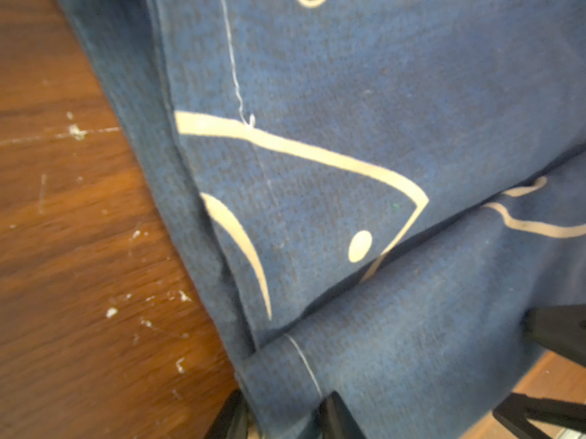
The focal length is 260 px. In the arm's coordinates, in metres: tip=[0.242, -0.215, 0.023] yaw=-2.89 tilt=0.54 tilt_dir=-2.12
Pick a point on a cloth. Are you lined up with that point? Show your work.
Cloth: pixel (334, 131)
Spot straight below the gripper: (278, 379)
Offset right in the image: about 0.018 m
Offset up in the image: about 0.083 m
Image right, in the arm's axes = (cos(yaw), sin(yaw)) = (cos(-2.89), sin(-2.89)) = (-0.969, -0.249)
Image up, in the arm's axes = (-sin(yaw), cos(yaw)) = (0.249, -0.969)
Move = offset right * image right + offset up * image up = 0.018 * (-0.969, -0.249) + 0.083 * (0.249, -0.969) = (0.003, -0.085) m
Goal = tip + move = (0.242, -0.215) + (0.003, -0.085) = (0.245, -0.300) m
Length of the move = sqrt(0.003^2 + (-0.085)^2) = 0.085 m
Lined up (within 0.02 m)? 0.085 >= 0.02, so no
